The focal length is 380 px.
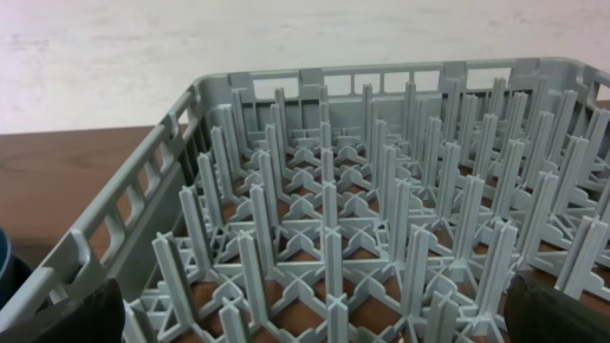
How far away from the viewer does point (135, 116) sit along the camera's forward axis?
0.61 meters

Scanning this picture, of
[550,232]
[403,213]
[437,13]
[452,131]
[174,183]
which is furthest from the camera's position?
[437,13]

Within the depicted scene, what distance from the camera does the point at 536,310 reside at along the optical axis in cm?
8.0

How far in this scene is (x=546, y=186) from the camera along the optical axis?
0.920 ft

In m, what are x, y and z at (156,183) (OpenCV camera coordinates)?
(-0.135, 0.011, 0.351)

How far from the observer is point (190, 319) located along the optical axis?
0.899ft

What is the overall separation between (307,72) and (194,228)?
10.91 inches

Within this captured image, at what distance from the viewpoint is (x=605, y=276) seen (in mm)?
301

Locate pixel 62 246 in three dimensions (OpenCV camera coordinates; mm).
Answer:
(-145, 45, 230)

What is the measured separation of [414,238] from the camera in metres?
0.23

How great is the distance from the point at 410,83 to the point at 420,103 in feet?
0.10

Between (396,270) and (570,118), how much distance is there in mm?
287

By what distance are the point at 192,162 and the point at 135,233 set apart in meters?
0.14

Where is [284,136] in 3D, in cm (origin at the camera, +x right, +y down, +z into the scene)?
(-2.6, -4.5, 49.6)

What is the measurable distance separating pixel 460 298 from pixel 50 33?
0.63 metres

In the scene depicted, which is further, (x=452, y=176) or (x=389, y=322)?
(x=452, y=176)

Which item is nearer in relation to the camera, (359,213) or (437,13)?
(359,213)

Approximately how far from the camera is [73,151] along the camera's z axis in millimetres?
563

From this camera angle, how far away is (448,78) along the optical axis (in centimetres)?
46.6

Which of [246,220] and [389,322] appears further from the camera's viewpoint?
[246,220]

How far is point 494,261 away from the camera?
0.24m

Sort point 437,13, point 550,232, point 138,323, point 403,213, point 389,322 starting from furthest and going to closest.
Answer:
1. point 437,13
2. point 550,232
3. point 403,213
4. point 389,322
5. point 138,323

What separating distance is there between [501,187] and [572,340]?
0.30m
